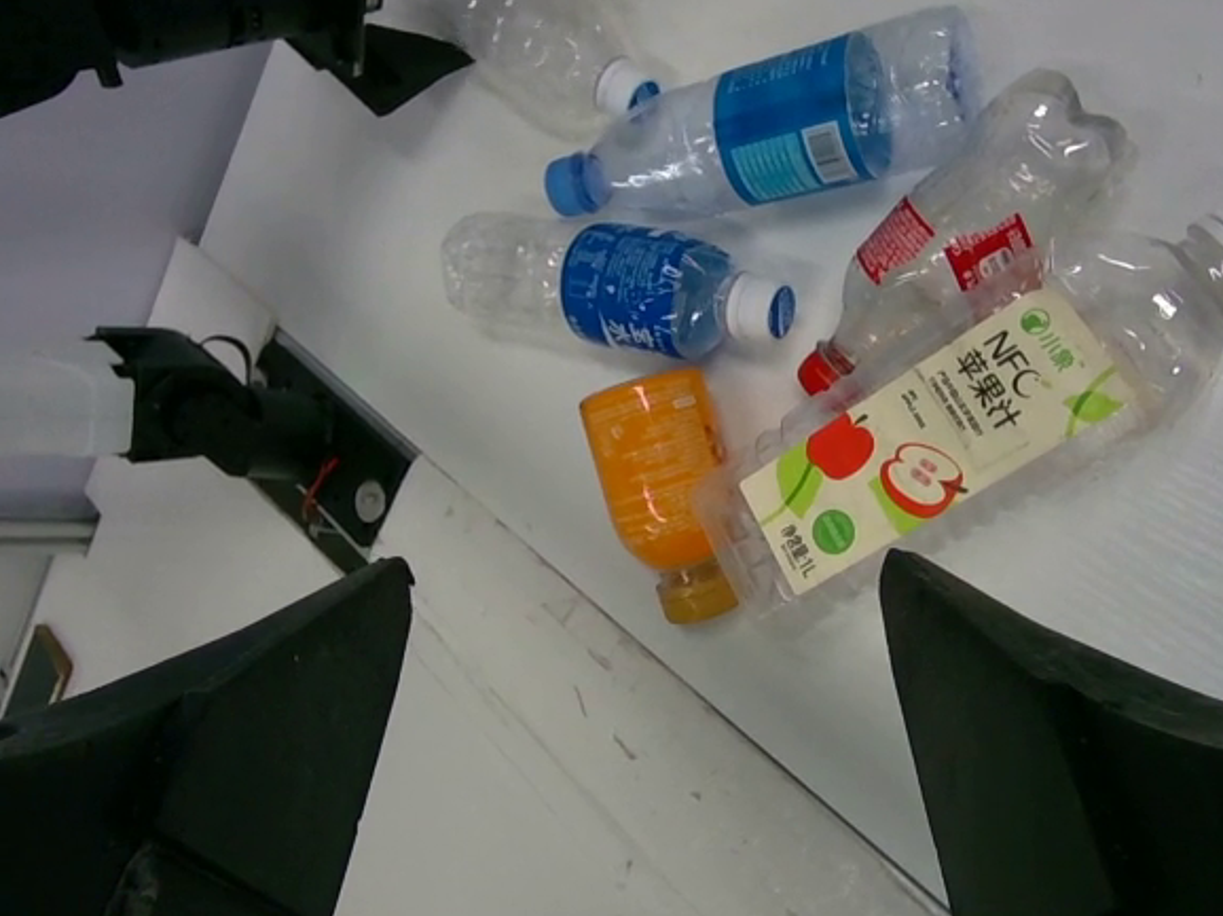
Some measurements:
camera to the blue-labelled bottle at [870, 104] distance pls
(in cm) 34.8cm
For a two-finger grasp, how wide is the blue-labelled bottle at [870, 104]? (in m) 0.060m
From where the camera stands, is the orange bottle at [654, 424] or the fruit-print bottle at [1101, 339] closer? the fruit-print bottle
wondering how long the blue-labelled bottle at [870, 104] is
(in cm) 22.2cm
